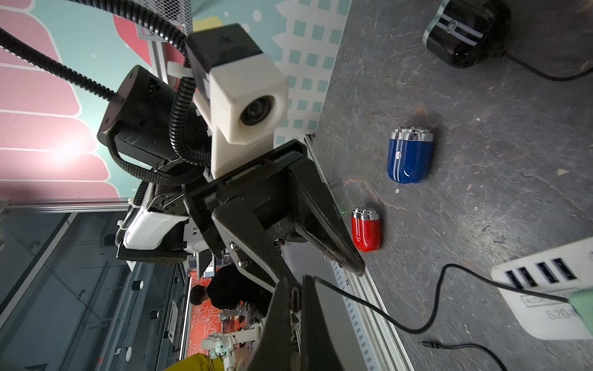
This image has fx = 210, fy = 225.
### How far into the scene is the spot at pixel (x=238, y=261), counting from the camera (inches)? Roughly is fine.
The spot at pixel (x=238, y=261) sits about 6 inches away.

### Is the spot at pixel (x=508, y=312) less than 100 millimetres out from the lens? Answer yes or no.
no

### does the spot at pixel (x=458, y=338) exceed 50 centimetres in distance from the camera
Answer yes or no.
no

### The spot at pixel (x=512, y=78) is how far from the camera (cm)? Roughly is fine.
19 centimetres, roughly.

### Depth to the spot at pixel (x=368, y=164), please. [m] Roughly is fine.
It's 0.39 metres away.

